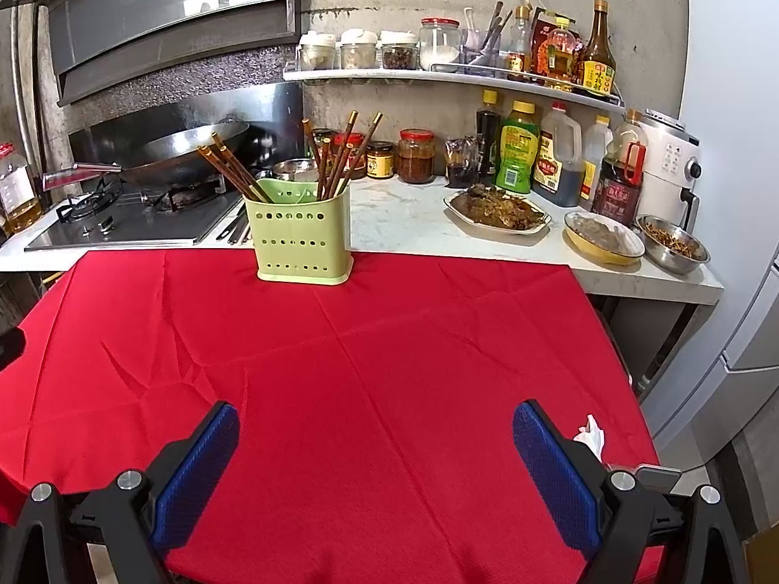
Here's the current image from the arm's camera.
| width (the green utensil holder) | 14.0cm |
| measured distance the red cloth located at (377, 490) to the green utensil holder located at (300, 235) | 33.5cm |
